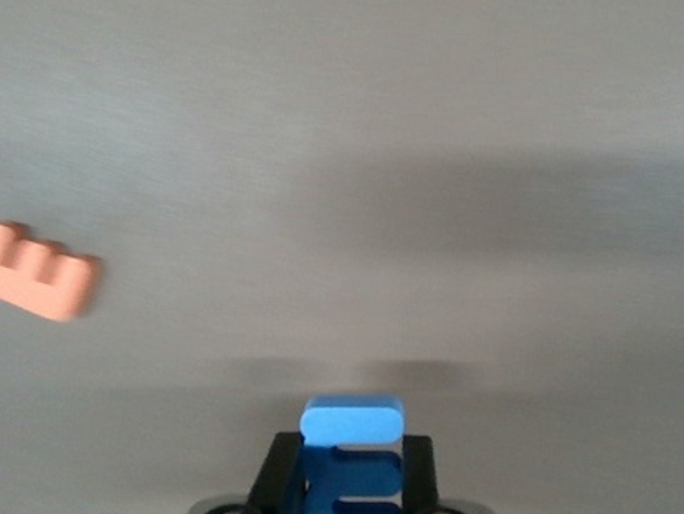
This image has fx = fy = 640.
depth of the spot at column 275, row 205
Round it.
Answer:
0.19m
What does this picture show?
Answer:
A black gripper holds a blue letter-like piece over a plain grey surface, with an orange piece partly in view at the left edge.
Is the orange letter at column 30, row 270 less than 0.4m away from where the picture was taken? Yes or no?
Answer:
Yes
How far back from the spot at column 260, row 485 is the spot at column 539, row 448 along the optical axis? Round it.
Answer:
0.06m
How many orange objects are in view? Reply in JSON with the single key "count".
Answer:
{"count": 1}
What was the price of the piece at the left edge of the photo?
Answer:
Can't tell from the photo.
